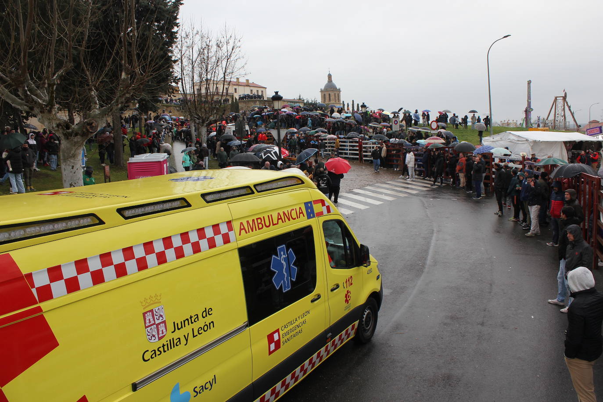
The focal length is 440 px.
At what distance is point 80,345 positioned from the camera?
264cm

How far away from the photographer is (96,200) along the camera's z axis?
10.8ft

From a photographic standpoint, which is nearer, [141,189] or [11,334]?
[11,334]

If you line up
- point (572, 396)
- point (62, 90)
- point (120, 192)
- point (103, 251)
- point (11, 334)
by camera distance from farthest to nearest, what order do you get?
point (62, 90)
point (572, 396)
point (120, 192)
point (103, 251)
point (11, 334)

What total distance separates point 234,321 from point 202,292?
468 millimetres

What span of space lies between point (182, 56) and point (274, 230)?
24604 mm

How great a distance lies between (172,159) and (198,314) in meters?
25.2

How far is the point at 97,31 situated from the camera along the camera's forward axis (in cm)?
1586

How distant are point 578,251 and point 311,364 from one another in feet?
13.5

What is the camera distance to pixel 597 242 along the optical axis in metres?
9.60

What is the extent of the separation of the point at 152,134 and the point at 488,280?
2267 cm

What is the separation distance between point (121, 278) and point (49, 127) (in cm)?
879

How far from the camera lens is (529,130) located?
27484 mm

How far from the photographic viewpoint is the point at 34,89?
9.59 meters

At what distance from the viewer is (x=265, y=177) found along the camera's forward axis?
15.4 feet

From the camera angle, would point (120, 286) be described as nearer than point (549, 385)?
Yes

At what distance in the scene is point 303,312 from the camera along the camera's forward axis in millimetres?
4691

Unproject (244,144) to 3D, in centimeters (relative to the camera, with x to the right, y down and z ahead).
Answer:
(-340, -337, 2636)

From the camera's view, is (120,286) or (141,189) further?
(141,189)

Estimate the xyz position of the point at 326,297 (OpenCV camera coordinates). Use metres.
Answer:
(0.29, 1.11, 5.11)

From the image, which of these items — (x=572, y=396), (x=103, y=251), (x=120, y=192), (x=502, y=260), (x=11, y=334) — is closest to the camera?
(x=11, y=334)

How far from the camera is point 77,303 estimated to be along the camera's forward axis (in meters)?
2.65

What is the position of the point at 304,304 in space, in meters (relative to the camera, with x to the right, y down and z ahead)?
(0.03, 1.11, 4.70)
